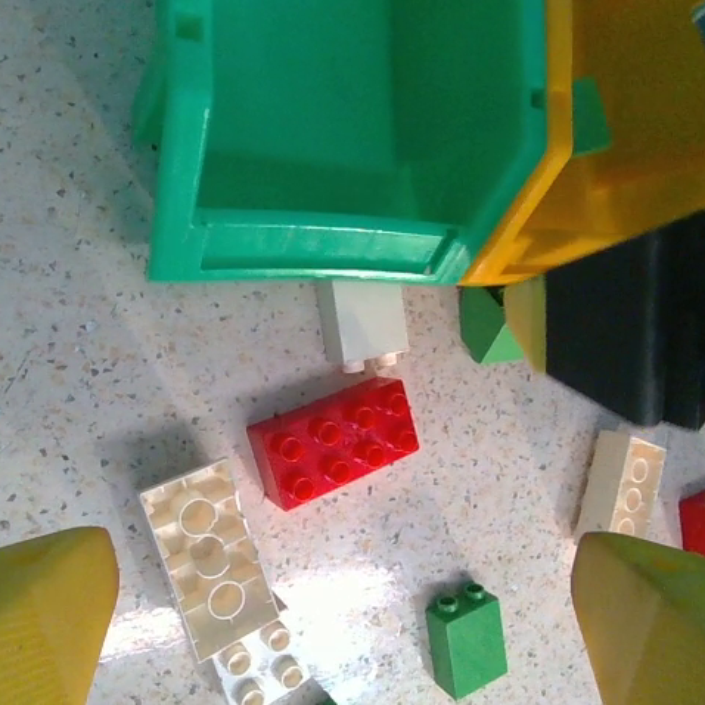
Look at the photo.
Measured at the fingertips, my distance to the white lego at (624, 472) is 25 cm.
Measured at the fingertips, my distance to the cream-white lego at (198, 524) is 11 cm.
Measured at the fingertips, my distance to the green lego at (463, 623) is 19 cm.
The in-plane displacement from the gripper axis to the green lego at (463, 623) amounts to 5 cm to the right and 15 cm down.
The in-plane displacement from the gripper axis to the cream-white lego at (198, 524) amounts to 5 cm to the left and 7 cm down.
